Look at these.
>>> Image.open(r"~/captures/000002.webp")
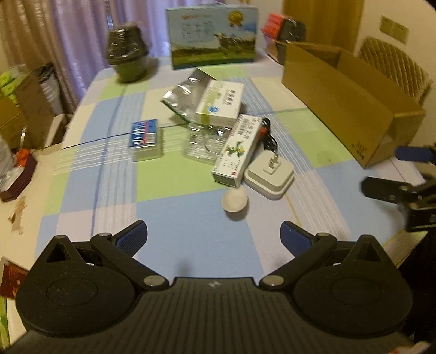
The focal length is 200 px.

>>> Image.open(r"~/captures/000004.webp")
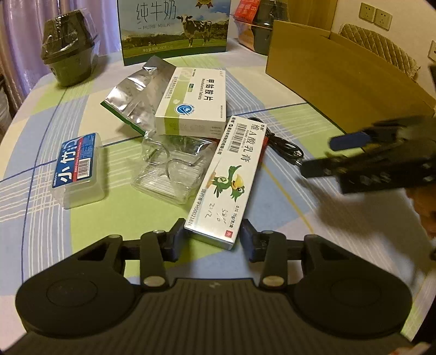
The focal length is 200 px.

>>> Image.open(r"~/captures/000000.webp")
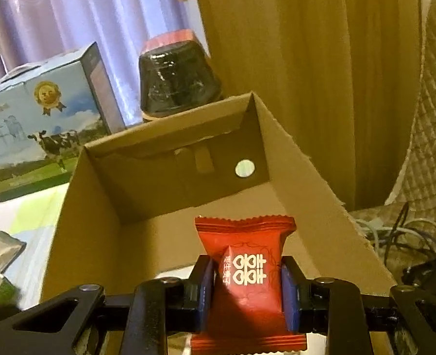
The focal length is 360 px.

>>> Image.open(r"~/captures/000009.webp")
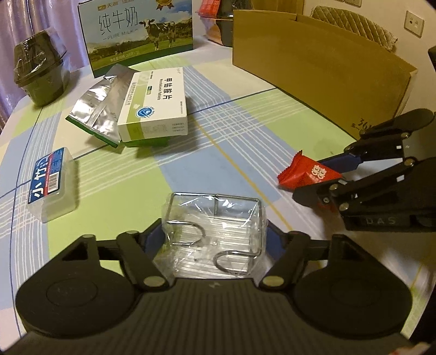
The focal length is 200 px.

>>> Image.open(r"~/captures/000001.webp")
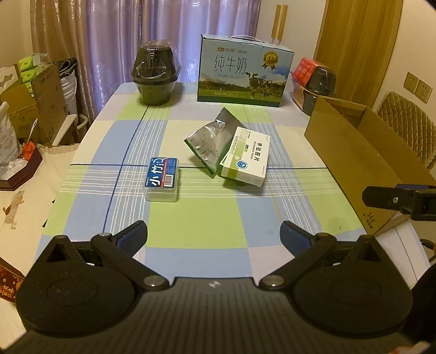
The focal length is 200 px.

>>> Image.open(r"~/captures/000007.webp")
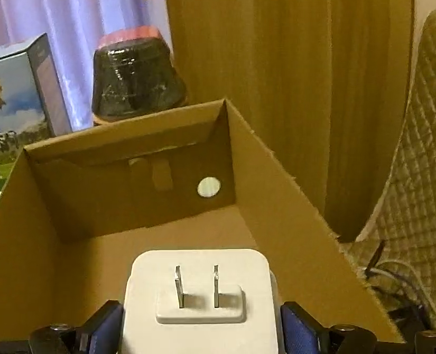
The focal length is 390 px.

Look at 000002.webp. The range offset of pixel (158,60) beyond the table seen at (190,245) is 388 millimeters.
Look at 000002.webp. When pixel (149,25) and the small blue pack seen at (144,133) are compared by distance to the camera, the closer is the small blue pack seen at (144,133).
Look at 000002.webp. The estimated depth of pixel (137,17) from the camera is 1046 millimeters.
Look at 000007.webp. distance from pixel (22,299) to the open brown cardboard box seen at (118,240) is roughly 158 millimeters
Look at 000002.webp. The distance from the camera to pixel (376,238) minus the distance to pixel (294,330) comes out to 192 millimeters.
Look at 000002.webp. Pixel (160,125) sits 399 millimeters from the camera.
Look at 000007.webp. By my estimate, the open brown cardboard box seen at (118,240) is 420 millimeters from the camera.
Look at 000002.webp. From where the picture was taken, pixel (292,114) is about 424 millimeters away.
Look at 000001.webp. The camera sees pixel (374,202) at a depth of 143 millimeters.
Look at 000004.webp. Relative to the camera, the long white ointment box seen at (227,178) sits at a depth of 165 millimeters.
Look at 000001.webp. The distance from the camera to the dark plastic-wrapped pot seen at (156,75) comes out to 471 millimeters.
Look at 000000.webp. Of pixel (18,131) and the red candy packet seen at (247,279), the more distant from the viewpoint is pixel (18,131).
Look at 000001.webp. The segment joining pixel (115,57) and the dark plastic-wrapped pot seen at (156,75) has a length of 1100 millimeters.
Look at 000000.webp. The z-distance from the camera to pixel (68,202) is 322 millimeters.
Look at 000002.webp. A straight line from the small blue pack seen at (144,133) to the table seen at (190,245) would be 208 millimeters long.
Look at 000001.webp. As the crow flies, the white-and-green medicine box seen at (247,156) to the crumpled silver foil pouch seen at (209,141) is 81 millimeters.
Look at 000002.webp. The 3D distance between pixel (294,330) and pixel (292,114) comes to 451 millimeters.
